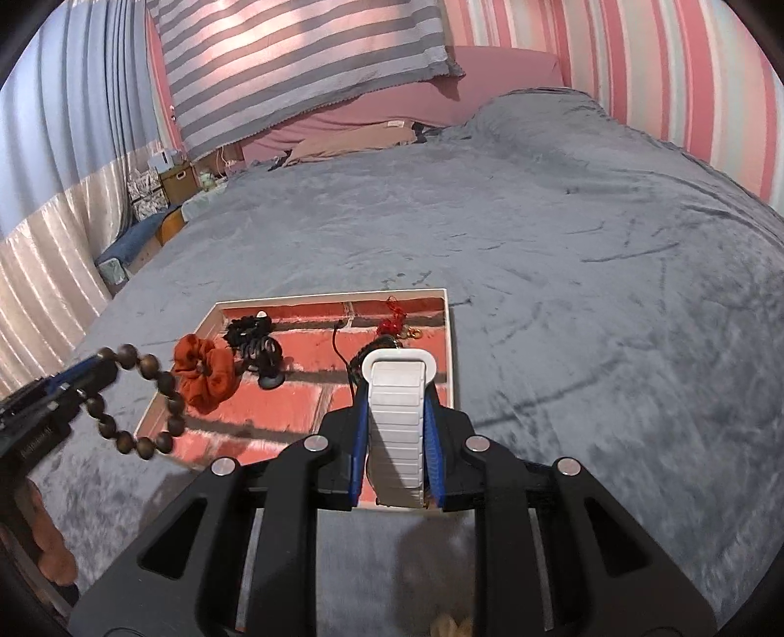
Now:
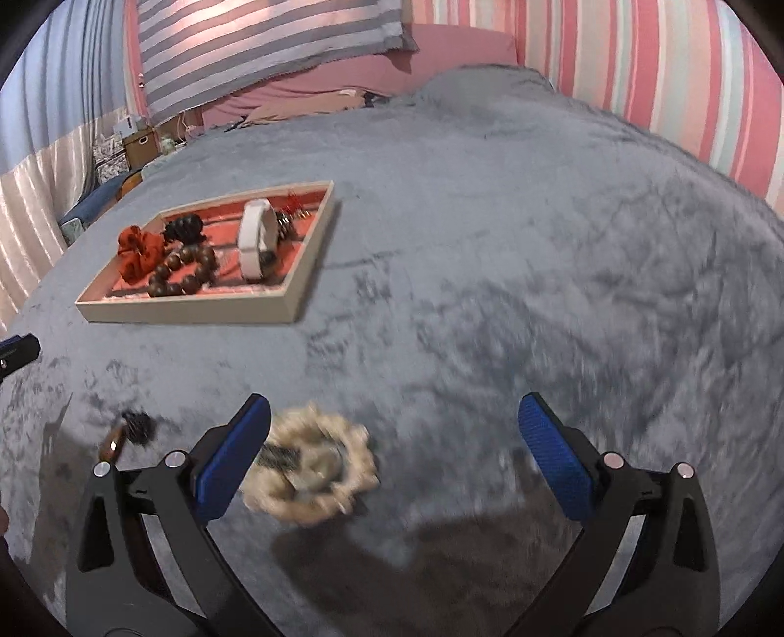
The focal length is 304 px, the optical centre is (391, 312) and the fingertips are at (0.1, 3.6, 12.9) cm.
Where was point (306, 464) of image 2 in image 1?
out of view
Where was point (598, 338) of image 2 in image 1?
[707, 485]
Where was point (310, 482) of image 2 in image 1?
out of view
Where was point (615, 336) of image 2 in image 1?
[719, 479]
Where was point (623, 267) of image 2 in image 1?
[732, 398]
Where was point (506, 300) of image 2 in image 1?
[645, 462]
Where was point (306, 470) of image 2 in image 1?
out of view
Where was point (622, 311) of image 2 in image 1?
[727, 450]
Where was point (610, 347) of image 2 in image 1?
[714, 491]
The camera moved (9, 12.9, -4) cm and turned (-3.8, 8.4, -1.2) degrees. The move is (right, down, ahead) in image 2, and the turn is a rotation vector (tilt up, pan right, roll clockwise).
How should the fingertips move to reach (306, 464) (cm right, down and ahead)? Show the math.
Same point in image 1: out of view, so can't triangulate
Estimated depth ≈ 14.5 cm
Right of the camera ≈ -4.6 cm
Down from the camera ≈ 8.3 cm
From the fingertips = (right, down, depth) - fingertips = (-4.6, 8.3, 14.5) - (0.1, 3.6, 12.9) = (-4.7, 4.7, 1.6) cm
Is that point where the fingertips would close? no
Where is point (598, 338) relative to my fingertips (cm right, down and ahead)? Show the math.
Same point in image 1: (707, 485)
Lens distortion: too large to triangulate
Estimated depth ≈ 20.3 cm
Right of the camera ≈ 16.7 cm
Down from the camera ≈ 2.2 cm
From the fingertips = (right, down, depth) - fingertips = (16.7, 2.2, 20.3) - (0.1, 3.6, 12.9) = (16.6, -1.4, 7.4) cm
Is that point where the fingertips would close? no
